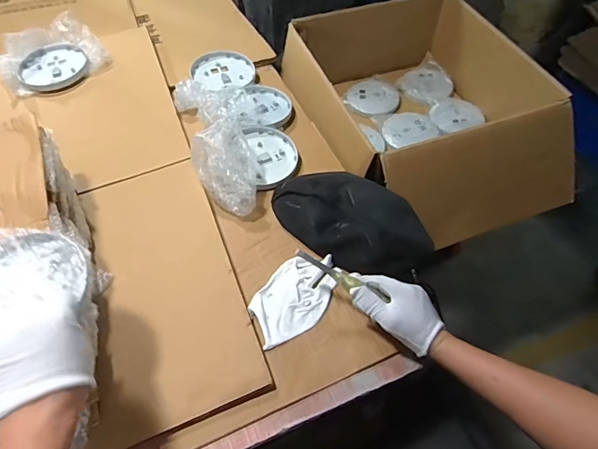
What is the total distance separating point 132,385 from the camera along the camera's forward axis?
527 millimetres

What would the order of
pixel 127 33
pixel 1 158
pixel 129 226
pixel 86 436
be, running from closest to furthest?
1. pixel 86 436
2. pixel 1 158
3. pixel 129 226
4. pixel 127 33

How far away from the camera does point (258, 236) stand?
0.678 meters

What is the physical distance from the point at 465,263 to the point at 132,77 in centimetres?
108.5

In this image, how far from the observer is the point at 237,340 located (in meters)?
0.557

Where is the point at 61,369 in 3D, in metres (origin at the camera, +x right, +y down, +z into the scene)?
(-0.203, 0.124, 0.365)

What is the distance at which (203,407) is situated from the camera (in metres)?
0.519

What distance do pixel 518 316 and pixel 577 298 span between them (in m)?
0.174

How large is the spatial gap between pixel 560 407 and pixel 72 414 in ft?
1.505

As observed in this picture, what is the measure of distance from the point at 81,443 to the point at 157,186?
15.43 inches

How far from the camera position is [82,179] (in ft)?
2.382

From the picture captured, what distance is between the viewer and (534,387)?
426mm

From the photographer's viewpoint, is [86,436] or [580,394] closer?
[580,394]

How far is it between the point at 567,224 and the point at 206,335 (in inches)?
47.27

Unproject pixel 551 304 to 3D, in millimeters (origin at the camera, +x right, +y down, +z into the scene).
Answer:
(766, 241, 1201)

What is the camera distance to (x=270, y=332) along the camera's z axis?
0.574m

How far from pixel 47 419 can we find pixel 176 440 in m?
0.193

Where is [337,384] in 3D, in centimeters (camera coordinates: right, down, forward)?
(5.2, 21.1, 53.9)

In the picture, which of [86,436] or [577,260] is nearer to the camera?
[86,436]

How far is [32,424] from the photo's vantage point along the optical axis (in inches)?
13.46

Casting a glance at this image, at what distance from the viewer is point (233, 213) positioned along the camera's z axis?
0.692 m

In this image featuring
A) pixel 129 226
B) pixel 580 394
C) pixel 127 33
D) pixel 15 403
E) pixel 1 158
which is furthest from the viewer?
pixel 127 33

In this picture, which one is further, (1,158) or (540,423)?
(1,158)
